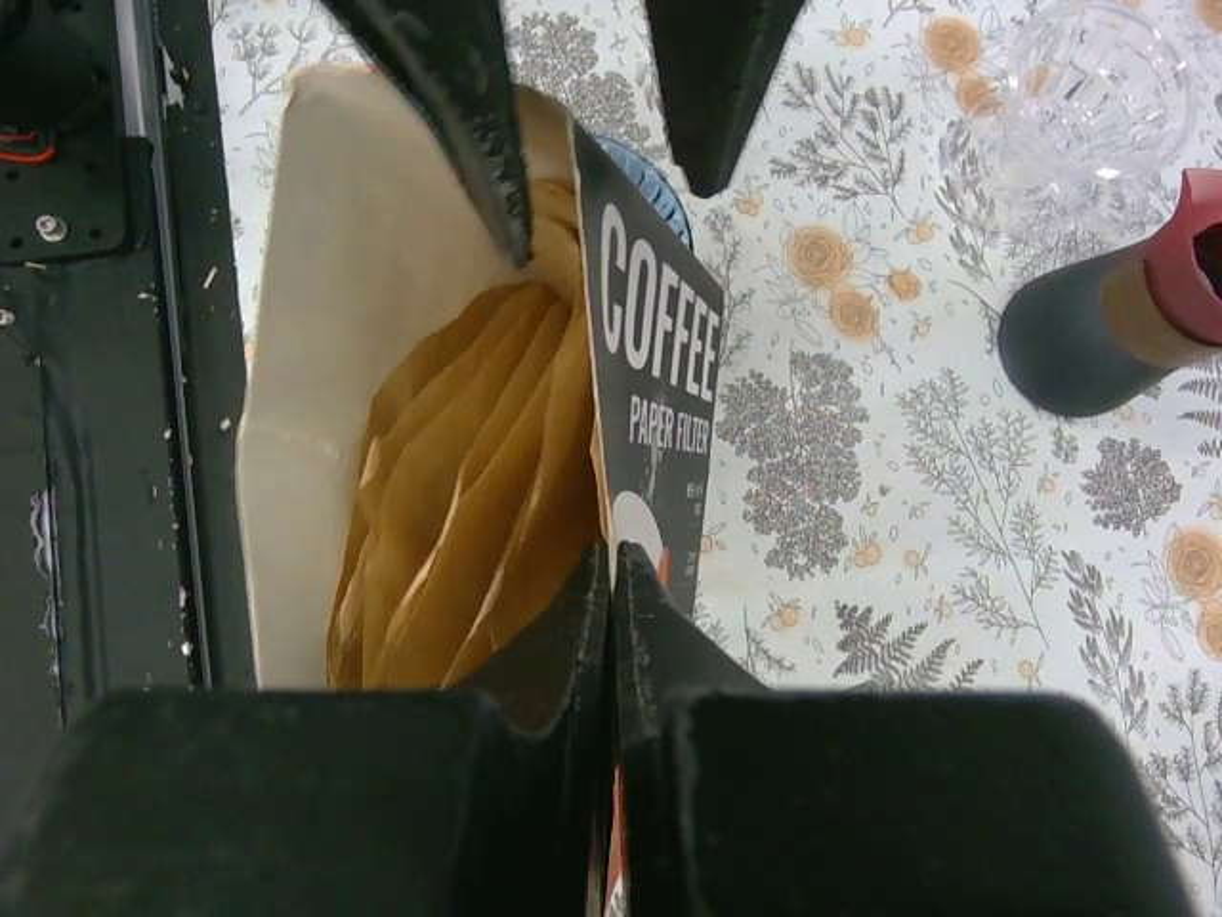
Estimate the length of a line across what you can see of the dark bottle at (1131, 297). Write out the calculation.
Actual size ≈ 7.0 cm
Edges: (1101, 255), (1181, 367)
Apparent size = sqrt((1181 - 1101)^2 + (367 - 255)^2) = 138 px
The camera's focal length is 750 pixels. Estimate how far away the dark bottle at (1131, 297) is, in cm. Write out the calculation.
Depth = focal length * actual size / apparent size = 750 * 7.0 / 138 = 38.0 cm
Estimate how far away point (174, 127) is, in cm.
43.6
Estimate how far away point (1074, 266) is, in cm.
41.8
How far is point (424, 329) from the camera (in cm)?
16.6
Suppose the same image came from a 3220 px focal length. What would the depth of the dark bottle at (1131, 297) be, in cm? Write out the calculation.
Depth = focal length * actual size / apparent size = 3220 * 7.0 / 138 = 163.3 cm
